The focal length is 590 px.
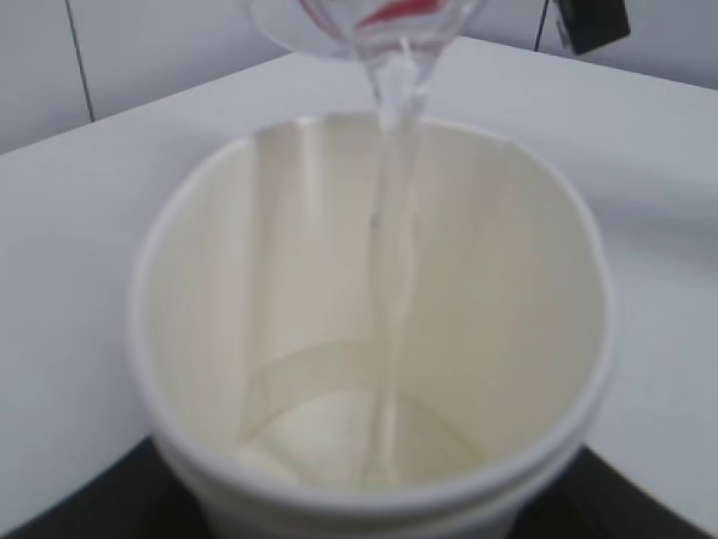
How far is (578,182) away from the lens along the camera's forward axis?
1.188 ft

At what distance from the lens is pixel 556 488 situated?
85mm

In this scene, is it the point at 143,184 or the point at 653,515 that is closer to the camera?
the point at 653,515

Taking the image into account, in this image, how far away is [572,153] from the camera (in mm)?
396

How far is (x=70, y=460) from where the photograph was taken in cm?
18.7

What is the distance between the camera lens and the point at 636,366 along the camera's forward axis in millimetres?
236

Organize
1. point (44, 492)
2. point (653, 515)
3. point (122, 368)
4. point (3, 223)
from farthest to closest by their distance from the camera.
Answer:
point (3, 223), point (122, 368), point (44, 492), point (653, 515)

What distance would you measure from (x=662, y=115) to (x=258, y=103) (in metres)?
0.310

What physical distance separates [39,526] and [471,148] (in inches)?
3.57

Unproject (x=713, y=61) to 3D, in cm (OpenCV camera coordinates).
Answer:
(30.1, -17.7, 50.7)

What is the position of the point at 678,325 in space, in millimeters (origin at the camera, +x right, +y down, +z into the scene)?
(136, 24, 257)

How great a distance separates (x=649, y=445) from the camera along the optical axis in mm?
205

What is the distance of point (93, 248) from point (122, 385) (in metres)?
0.092

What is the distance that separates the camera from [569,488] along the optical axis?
0.083 meters

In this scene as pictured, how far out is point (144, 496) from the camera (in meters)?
0.079

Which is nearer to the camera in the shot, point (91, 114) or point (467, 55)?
point (91, 114)

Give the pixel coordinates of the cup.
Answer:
[363,344]

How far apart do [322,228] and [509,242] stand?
3.8 cm
